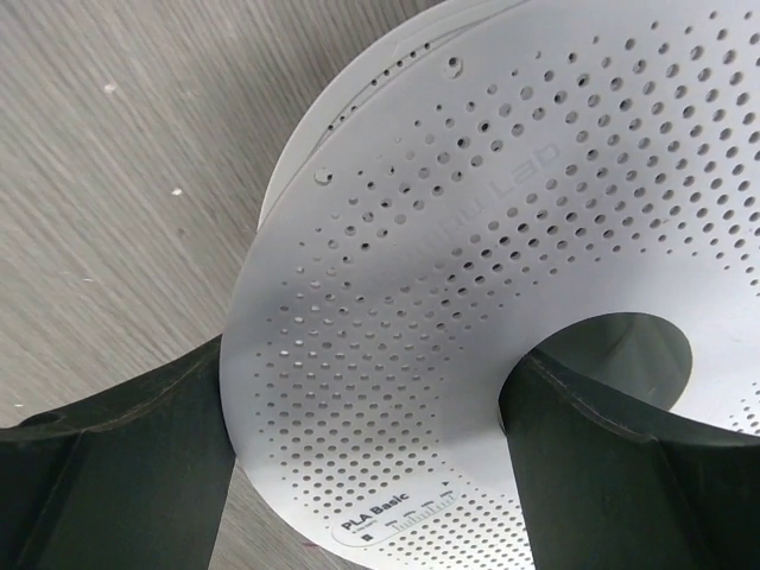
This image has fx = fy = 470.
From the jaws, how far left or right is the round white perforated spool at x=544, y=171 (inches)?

1.3 in to the right or so.

